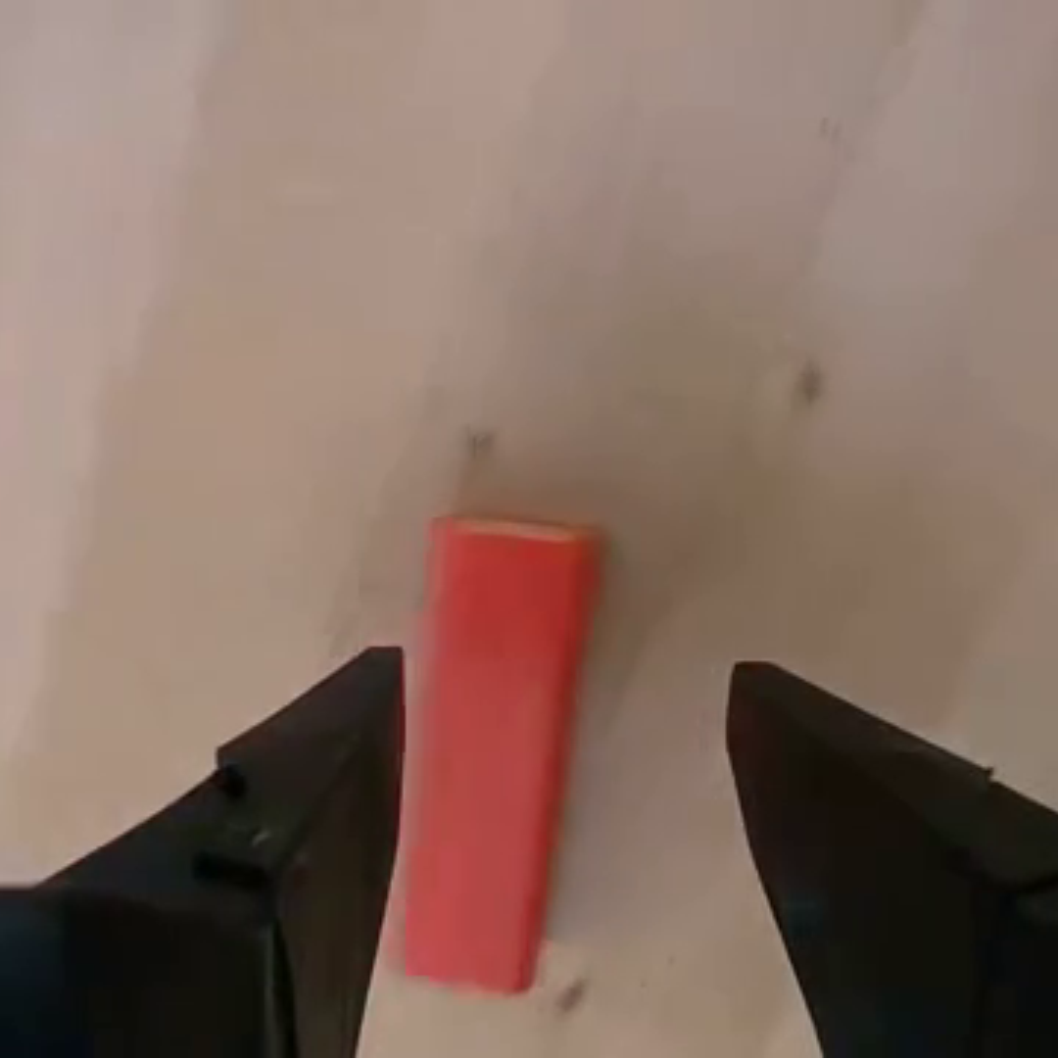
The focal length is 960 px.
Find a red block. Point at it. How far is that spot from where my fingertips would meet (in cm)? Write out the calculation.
Where the fingertips would meet: at (596, 705), depth ≈ 11.0 cm
Red block: at (509, 568), depth ≈ 12.9 cm
Ahead = object depth - fingertip depth = 12.9 - 11.0 = 1.9 cm
Right of the fingertips ≈ -1.0 cm
Down from the fingertips ≈ -1.5 cm
Straight-line distance = √(ahead² + right² + down²) = √(1.9² + (-1.0)² + (-1.5)²) = 2.6 cm
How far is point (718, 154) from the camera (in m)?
0.140
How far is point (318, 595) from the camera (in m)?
0.159
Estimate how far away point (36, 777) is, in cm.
17.2
